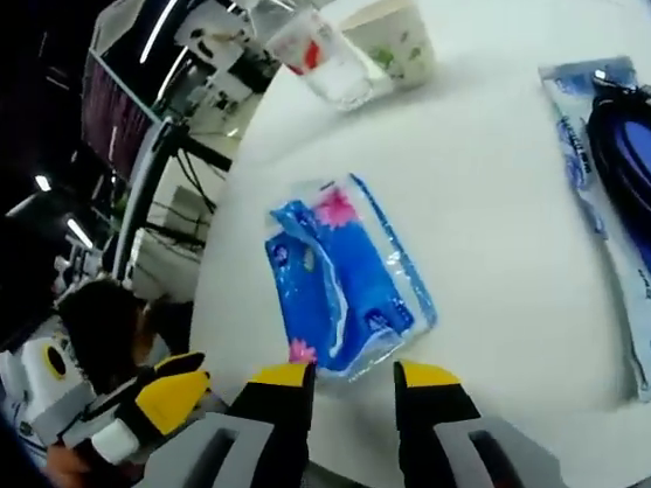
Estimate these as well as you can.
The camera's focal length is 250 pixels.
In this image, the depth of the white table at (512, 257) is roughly 4.1 inches.
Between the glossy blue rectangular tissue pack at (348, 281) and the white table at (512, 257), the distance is 3.9 inches.
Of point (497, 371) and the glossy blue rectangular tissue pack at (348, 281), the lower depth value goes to point (497, 371).
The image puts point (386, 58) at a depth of 6.5 inches.
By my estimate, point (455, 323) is 4.5 inches from the camera.
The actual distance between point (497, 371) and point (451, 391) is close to 1.7 inches.
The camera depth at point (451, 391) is 2.9 inches.
